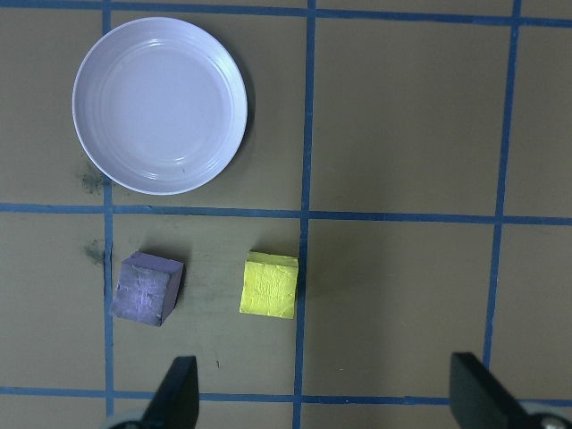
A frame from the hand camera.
what is distance between the point at (229, 215) and the point at (124, 407)
Measure in centimeters. No need to be exact. 28 centimetres
How far does the point at (204, 361) lie from the point of view of this shot? Measure in centimeters. No need to be exact. 52 centimetres
The point at (489, 225) — depth? Measure in centimeters. No need to be exact. 51 centimetres
how far is it the point at (196, 180) to the point at (204, 361)
Measure in centimeters. No need to be exact. 23 centimetres
Find the distance between the point at (124, 407) and the camera. Measure in centimeters. No need to be exact. 53 centimetres
Give me the range from the camera to the point at (161, 31). Measure in centimeters. No need to be exact. 47 centimetres
Looking at this photo, what's the depth of the point at (196, 180)? Measure in centimeters. No need to be exact. 48 centimetres
